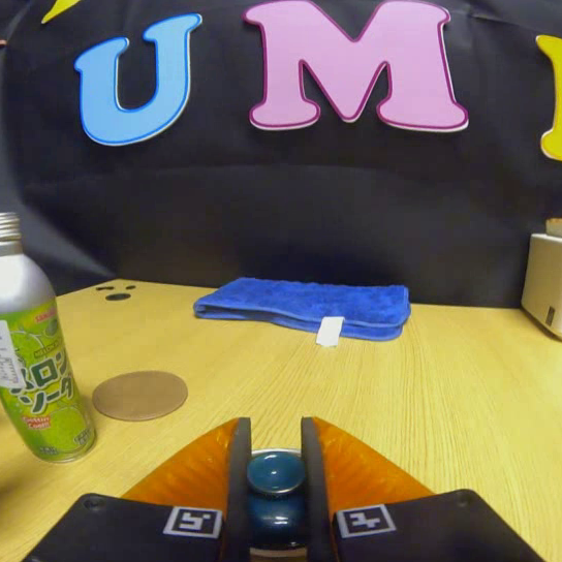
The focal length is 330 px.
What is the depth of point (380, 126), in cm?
51.2
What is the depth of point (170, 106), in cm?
57.6
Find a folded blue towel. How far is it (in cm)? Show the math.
Position in the image: (305, 307)
Edges: (194, 307), (408, 317)
Size in pixels = √((408 − 194)² + (317 − 307)²) = 214 px
Physical size ≈ 38.1 cm
Depth = focal length × physical size / size in pixels = 330 × 38.1 / 214 = 58.8 cm
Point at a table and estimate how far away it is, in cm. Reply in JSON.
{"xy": [489, 415], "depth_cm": 24.6}
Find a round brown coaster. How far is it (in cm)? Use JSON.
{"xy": [139, 395], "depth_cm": 29.7}
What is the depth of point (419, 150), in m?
0.511
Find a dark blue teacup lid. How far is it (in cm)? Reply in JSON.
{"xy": [275, 498], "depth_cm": 8.6}
